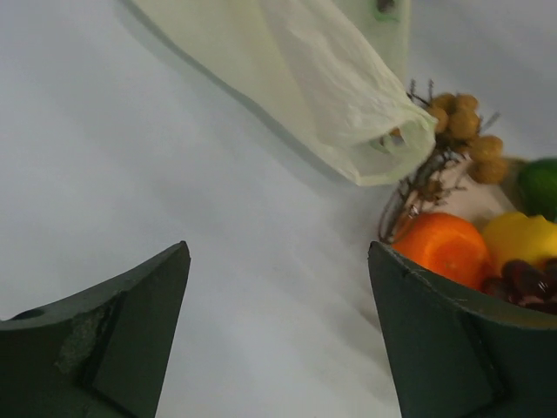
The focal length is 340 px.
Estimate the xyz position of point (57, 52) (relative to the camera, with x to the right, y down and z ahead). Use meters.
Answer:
(-0.208, -0.142, 0.317)

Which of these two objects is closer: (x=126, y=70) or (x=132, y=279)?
(x=132, y=279)

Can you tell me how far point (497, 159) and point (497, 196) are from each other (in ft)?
0.141

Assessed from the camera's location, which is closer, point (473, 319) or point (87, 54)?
point (473, 319)

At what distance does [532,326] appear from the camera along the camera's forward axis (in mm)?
61

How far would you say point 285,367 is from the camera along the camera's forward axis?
1.017ft

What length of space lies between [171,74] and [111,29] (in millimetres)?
71

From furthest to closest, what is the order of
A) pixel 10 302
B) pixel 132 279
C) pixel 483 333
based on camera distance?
pixel 10 302
pixel 132 279
pixel 483 333

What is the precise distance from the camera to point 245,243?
0.316 metres

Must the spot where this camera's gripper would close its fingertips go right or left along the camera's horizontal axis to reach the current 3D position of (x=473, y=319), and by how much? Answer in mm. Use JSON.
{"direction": "right", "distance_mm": 43}

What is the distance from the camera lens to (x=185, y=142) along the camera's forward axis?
0.319 metres

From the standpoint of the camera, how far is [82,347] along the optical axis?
0.233ft

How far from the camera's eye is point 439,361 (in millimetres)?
86

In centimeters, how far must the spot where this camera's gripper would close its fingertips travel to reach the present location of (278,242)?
17.0

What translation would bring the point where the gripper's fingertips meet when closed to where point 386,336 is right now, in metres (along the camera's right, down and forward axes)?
(0.043, 0.033, -0.021)

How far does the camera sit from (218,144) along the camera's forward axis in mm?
322

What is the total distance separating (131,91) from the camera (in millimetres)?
319

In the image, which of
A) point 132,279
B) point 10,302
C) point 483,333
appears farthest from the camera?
point 10,302

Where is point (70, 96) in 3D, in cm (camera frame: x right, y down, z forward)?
(-19.5, -10.1, 31.4)

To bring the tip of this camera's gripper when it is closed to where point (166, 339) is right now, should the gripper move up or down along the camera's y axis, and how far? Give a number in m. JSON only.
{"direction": "down", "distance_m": 0.031}

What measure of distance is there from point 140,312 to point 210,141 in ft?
0.792

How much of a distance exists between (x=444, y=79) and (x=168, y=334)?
0.349 m

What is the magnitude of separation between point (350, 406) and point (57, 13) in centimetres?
46.0

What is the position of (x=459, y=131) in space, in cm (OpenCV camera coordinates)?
(16.1, -6.6, 30.4)

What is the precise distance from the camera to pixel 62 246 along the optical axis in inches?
11.90
